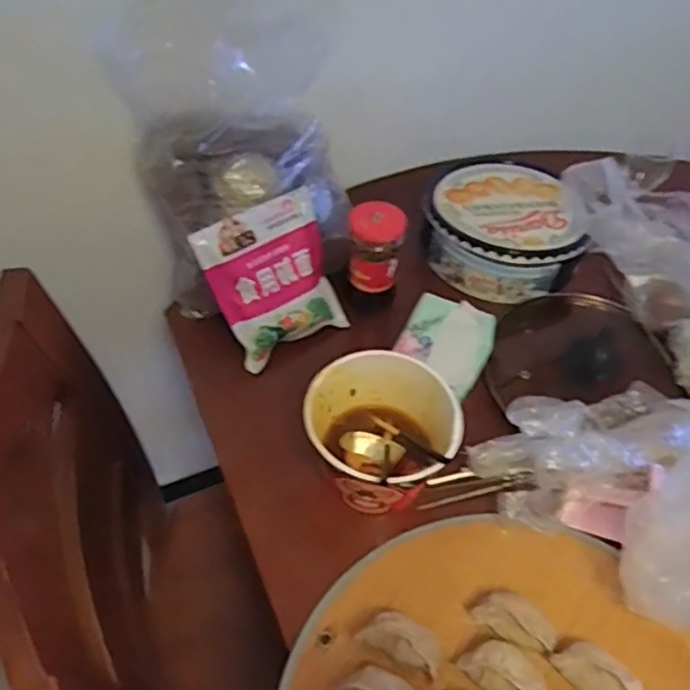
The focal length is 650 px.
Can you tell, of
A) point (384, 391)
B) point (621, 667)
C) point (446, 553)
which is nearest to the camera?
point (621, 667)

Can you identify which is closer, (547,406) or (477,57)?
(547,406)

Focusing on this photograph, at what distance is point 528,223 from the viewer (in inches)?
33.60

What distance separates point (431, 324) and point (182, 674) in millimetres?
564

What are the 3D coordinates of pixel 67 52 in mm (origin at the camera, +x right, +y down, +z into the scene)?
(-246, -258, 579)

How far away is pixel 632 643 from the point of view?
23.10 inches

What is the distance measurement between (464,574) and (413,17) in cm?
81.4

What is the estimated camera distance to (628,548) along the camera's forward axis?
0.58 meters

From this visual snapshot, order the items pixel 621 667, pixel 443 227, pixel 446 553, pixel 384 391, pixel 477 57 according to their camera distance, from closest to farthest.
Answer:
pixel 621 667, pixel 446 553, pixel 384 391, pixel 443 227, pixel 477 57

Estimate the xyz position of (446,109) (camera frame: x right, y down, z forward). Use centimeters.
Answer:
(17.5, -40.3, 112.1)

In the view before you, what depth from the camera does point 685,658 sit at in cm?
57.3

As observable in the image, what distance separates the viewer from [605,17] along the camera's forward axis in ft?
3.78

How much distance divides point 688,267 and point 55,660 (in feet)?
2.62

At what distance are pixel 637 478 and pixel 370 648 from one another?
315 millimetres

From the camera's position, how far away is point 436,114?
1113 mm

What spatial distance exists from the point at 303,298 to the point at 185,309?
15.4 centimetres

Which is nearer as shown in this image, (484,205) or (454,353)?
(454,353)

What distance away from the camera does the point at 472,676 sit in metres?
0.56

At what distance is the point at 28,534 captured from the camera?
48.3 centimetres

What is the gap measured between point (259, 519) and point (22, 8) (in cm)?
49.9

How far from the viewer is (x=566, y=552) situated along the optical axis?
0.63 m

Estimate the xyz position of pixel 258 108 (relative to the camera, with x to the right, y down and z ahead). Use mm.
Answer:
(-105, -285, 789)

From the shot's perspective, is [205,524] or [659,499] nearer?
[659,499]
